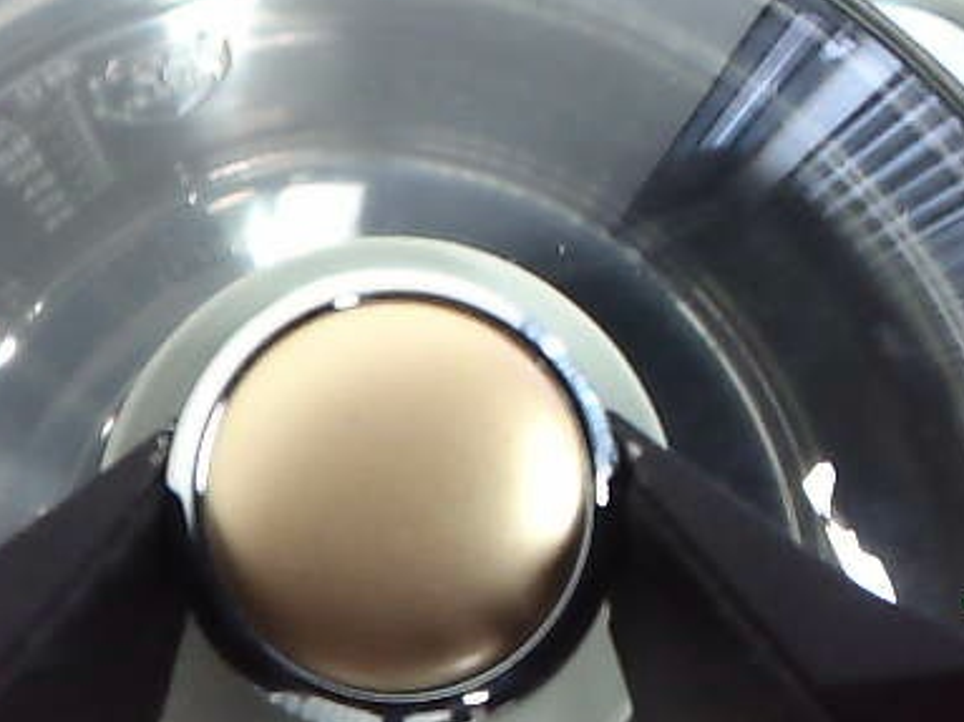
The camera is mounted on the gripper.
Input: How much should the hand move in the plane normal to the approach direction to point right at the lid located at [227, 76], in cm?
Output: left 2.8 cm, up 2.7 cm
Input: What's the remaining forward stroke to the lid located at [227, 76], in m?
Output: 0.075 m
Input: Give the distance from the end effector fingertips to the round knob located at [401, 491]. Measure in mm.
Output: 30 mm
